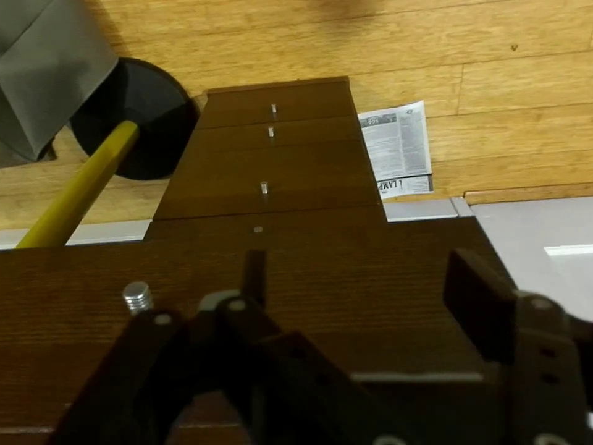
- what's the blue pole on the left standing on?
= Pole is yellow, not blue; black round base.
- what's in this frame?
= A close view of dark brown wooden furniture with small silver knobs, on a light wood floor with a printed sheet and a yellow pole nearby, and dark gripper parts in the foreground.
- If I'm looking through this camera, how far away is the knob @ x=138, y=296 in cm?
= 19.9
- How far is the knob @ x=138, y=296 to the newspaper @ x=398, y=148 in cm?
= 110.6
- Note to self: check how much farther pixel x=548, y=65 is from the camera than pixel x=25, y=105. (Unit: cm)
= 20.1
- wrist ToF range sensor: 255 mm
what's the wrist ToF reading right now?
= The wrist ToF sensor reads 255 mm.
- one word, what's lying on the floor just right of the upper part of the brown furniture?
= Newspaper
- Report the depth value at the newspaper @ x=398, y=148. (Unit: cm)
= 122.6
